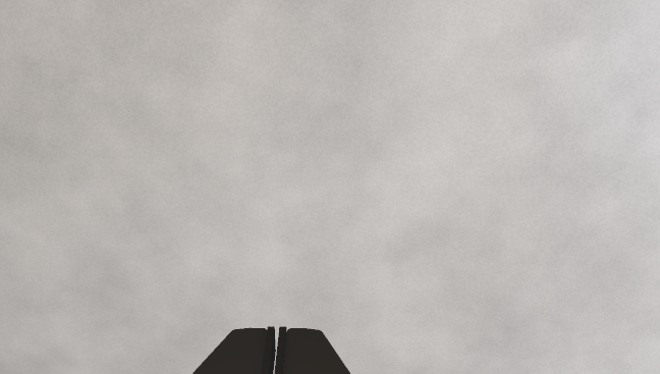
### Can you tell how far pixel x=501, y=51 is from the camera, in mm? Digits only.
192

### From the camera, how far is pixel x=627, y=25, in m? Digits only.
0.187

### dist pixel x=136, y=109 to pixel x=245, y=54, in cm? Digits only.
4.5

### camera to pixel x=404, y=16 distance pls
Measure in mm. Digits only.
187

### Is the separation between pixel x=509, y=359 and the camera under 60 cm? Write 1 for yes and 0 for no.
1

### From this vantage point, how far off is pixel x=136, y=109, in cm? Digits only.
20.3

